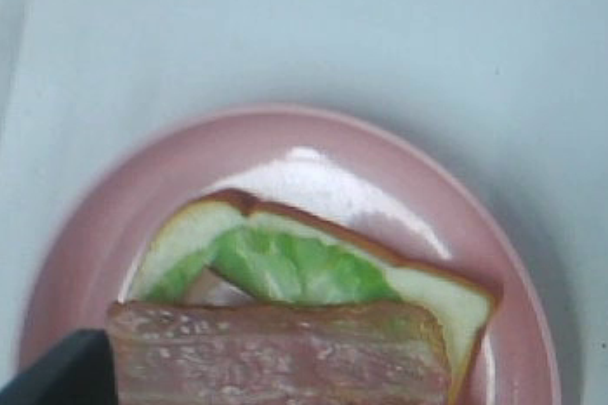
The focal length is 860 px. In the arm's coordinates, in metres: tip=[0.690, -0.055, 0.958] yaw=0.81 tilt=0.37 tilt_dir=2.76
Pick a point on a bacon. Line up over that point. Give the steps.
Bacon: at (337, 367)
Spot straight below the gripper: (420, 225)
Error right in the picture ≈ -0.028 m
Error up in the picture ≈ -0.049 m
Picture right, in the arm's axes = (cos(yaw), sin(yaw)) = (cos(0.81), sin(0.81)) = (0.689, 0.724)
Picture up, in the arm's axes = (-sin(yaw), cos(yaw)) = (-0.724, 0.689)
Move = error right · picture right + error up · picture up = -0.028 · (0.689, 0.724) + (-0.049) · (-0.724, 0.689) = (0.016, -0.054) m
Target = tip + move = (0.690, -0.055) + (0.016, -0.054) = (0.706, -0.109) m
Distance to move = √(0.016² + (-0.054)²) = 0.056 m
Lined up already (within 0.02 m)? 0.056 ≥ 0.02, so no
